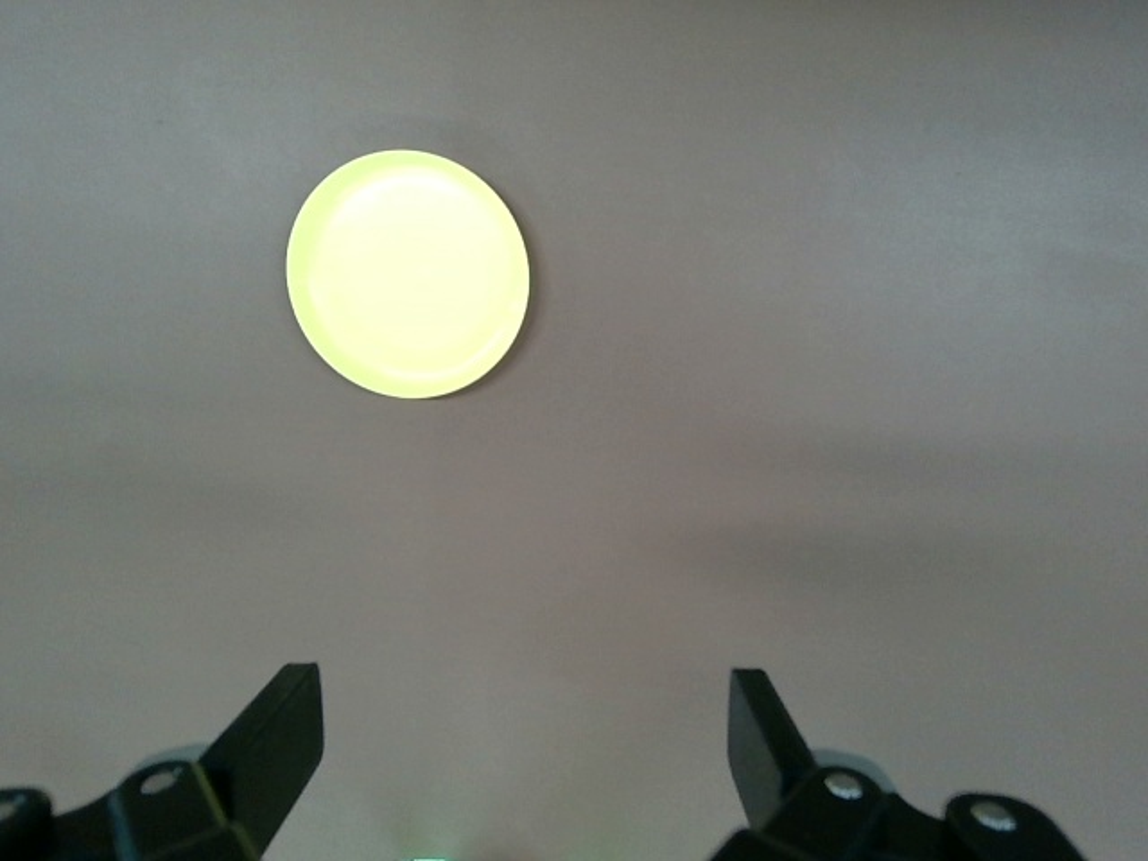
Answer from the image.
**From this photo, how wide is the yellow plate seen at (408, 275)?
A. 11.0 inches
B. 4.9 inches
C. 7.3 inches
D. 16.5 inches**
C. 7.3 inches

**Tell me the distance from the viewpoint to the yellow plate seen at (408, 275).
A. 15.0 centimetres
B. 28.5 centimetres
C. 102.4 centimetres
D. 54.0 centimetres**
D. 54.0 centimetres

